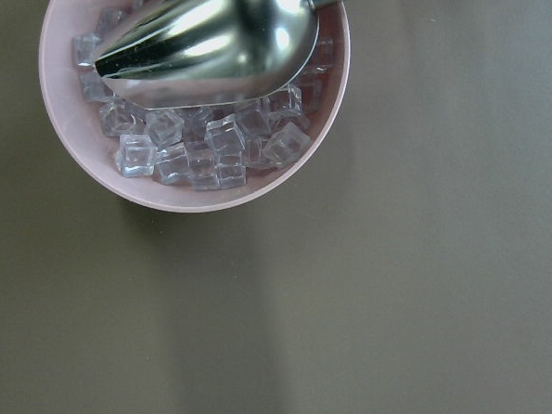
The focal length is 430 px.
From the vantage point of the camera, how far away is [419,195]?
357mm

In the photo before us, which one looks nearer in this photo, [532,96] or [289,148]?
[289,148]

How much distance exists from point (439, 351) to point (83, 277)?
31.0 cm

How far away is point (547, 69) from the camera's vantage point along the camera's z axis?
34.9 centimetres

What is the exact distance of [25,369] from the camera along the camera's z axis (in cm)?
38.3

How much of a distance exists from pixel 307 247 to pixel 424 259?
0.320ft

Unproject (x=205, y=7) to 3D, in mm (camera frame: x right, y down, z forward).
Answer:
(-44, -123, 264)

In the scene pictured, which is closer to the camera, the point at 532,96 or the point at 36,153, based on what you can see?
the point at 532,96

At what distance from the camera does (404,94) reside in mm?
358

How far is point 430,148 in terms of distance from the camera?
0.36 meters

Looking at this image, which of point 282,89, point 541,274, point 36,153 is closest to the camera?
point 282,89

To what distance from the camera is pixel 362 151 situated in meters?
0.36

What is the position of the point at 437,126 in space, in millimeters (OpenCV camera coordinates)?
(135, -67, 356)

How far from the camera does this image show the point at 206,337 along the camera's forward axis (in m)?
0.37

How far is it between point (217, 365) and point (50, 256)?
0.17 metres

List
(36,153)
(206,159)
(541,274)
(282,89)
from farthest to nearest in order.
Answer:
(36,153) > (541,274) > (206,159) > (282,89)

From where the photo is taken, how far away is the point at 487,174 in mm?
353

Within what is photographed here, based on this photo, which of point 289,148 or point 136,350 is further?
point 136,350

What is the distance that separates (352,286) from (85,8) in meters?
0.29

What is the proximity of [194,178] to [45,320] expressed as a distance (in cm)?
19.4

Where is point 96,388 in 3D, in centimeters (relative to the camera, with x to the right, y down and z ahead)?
(-15.7, 15.9, 37.8)

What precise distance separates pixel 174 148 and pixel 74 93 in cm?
8.0

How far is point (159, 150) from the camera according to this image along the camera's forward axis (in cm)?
32.0
